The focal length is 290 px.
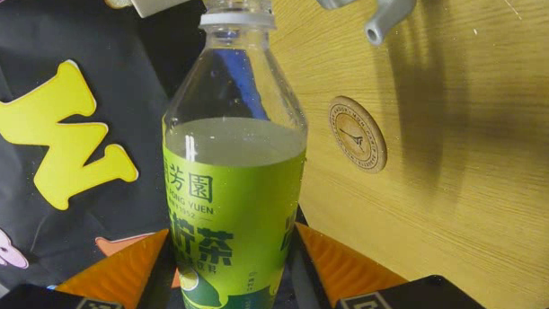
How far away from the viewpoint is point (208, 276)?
0.364 feet

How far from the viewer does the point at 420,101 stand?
205mm

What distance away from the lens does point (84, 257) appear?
0.653 m

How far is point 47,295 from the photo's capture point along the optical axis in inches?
2.42

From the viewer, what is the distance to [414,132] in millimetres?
233

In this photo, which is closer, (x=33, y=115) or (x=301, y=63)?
(x=301, y=63)

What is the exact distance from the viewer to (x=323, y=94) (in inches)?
13.43

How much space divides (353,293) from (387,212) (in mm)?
291

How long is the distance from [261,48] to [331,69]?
21.1 centimetres

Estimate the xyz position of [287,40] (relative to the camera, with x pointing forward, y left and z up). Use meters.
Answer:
(0.341, -0.020, 0.163)

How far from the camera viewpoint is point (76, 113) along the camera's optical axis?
49.3 centimetres

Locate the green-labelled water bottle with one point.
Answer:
(234, 162)

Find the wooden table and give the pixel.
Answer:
[505, 80]

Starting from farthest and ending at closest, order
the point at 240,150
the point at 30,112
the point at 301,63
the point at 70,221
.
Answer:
the point at 70,221 → the point at 30,112 → the point at 301,63 → the point at 240,150

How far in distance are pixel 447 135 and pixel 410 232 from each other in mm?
179

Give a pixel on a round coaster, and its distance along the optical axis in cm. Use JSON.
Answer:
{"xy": [357, 133], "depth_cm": 32.5}

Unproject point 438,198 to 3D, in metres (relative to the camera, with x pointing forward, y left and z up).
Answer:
(0.243, -0.158, -0.053)

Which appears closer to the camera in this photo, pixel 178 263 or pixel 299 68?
pixel 178 263

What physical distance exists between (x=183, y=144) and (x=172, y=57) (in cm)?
49.8

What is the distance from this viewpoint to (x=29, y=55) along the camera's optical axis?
1.350 feet
